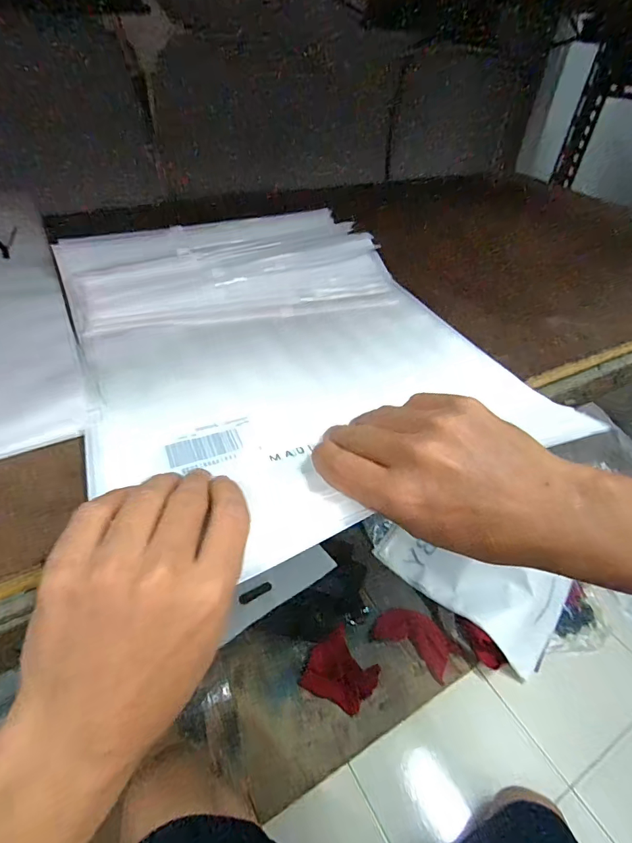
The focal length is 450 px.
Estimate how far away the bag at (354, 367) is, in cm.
34.0
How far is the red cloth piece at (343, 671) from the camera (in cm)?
84.1
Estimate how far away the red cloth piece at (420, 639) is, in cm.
87.5
